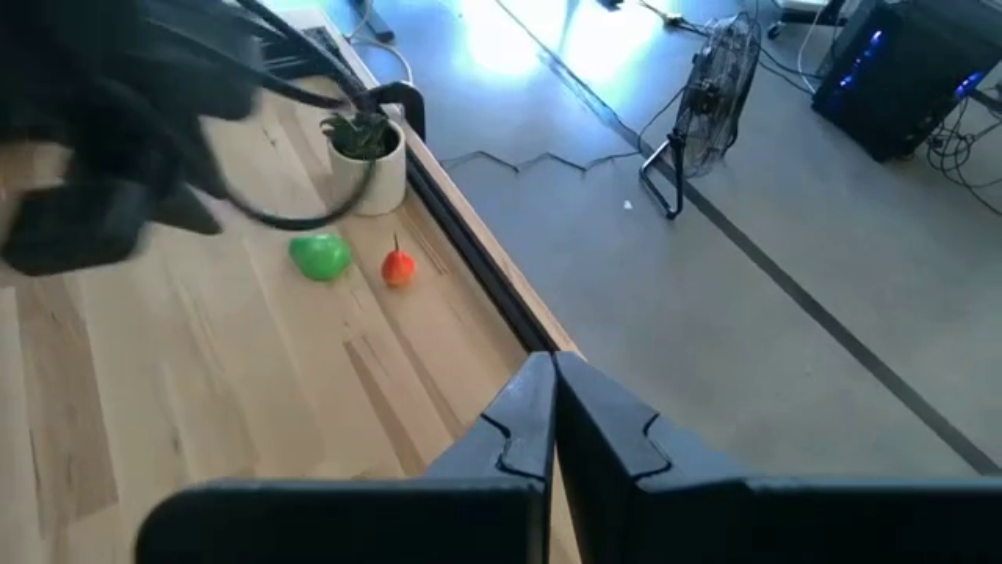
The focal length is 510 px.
Input: I'm curious, is the green fruit at column 318, row 251 narrower than 2.9 cm? Write 1 for yes and 0 for no.
Output: 0
Input: Which way should someone move the green fruit at column 318, row 251 so it appears centred left-to-right in the photo, with the camera unchanged?
Output: right
Input: what move in the camera's directions, left/right, up/down and forward/back, gets the pot at column 387, row 187 to where the white potted plant at column 364, row 133 is? Measure in centimetres. A rough figure will do.
Output: 2 left, then 5 up, then 2 back
Input: In the image, going from the white potted plant at column 364, row 133 to the green fruit at column 318, row 251, is the direction up or down?
Output: down
